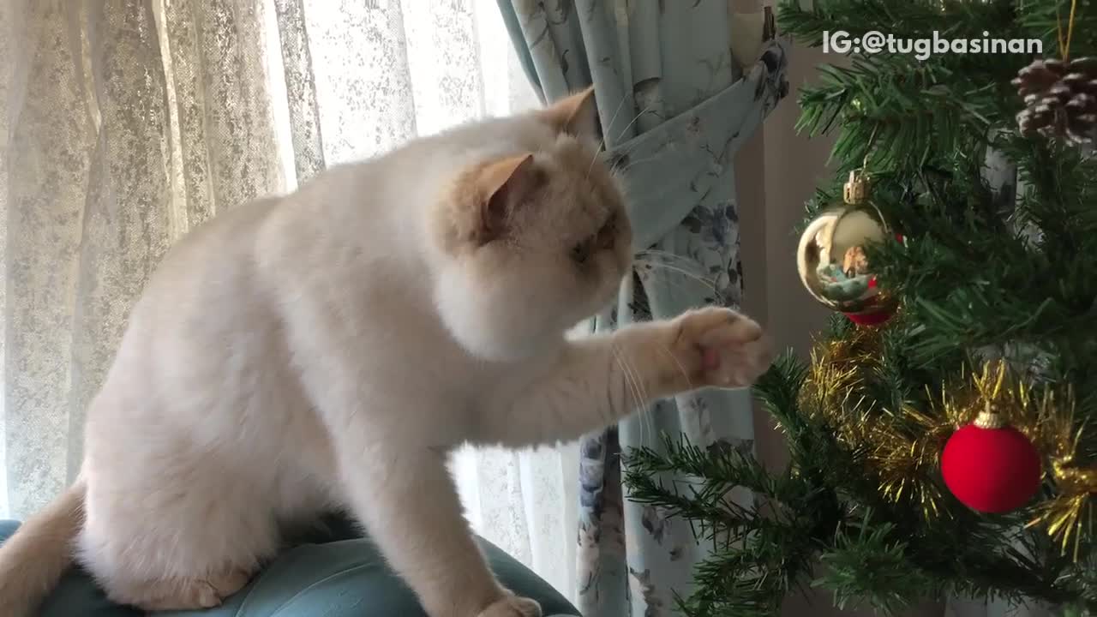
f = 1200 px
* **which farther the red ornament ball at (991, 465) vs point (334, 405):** Point (334, 405)
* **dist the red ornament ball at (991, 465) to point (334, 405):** 476mm
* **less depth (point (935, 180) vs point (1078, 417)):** Point (1078, 417)
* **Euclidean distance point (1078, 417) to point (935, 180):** 215mm
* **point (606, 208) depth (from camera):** 922mm
